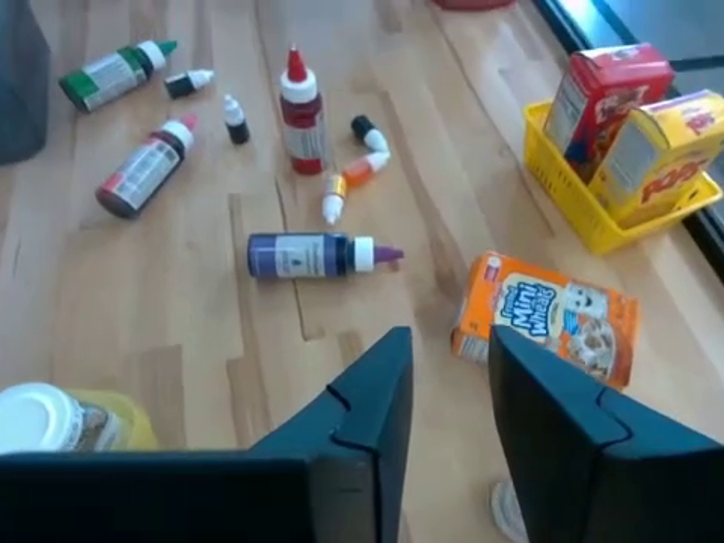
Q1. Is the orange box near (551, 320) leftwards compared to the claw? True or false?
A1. False.

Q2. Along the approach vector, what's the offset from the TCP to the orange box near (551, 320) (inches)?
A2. 8.5

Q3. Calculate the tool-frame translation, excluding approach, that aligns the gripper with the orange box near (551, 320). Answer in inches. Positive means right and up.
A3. 3.4, -4.0

